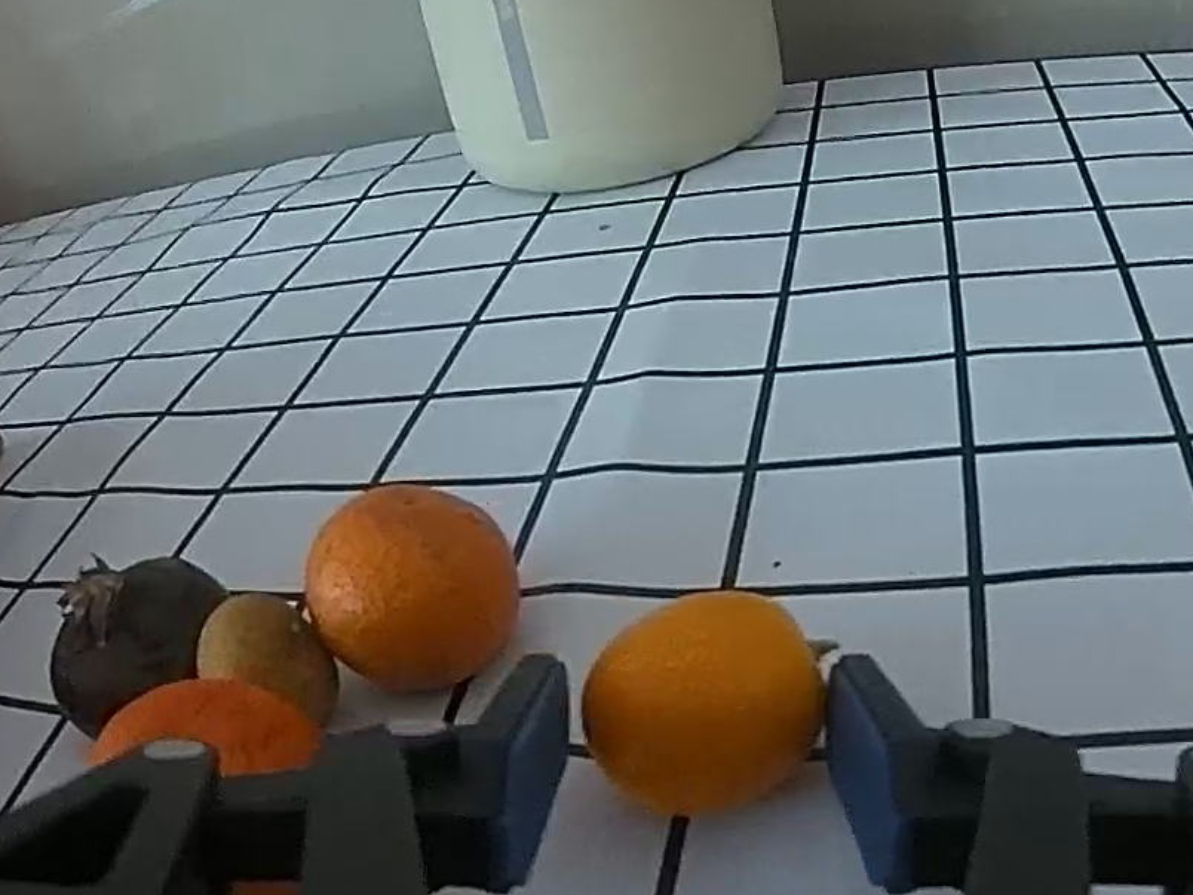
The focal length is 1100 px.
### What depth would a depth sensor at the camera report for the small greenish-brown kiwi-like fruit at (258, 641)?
18.2 centimetres from the camera.

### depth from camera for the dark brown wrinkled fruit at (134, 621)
About 19.2 centimetres from the camera.

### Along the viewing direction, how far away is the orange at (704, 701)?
Maybe 13.4 centimetres.

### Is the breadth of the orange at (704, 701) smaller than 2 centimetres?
No.

